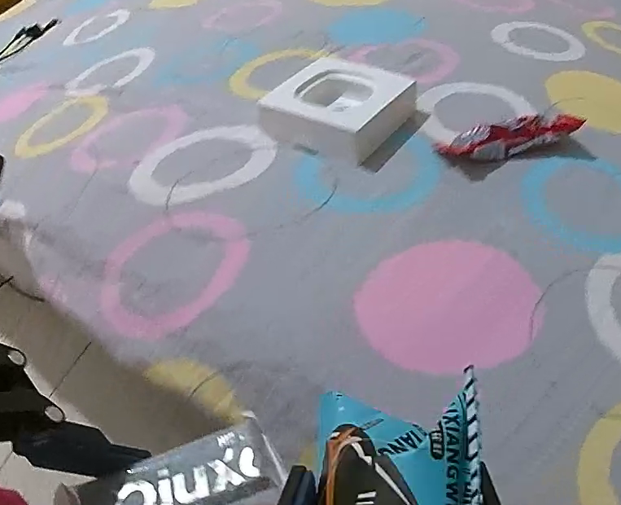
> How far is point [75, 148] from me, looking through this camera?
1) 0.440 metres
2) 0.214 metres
1)
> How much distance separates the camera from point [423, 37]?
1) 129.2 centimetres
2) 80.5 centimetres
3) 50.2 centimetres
3)
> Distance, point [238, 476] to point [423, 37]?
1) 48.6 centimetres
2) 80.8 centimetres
1)
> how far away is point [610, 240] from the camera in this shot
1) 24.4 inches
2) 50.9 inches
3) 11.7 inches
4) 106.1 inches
3)
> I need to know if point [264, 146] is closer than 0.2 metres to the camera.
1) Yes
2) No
2)
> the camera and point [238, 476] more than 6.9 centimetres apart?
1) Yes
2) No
1)
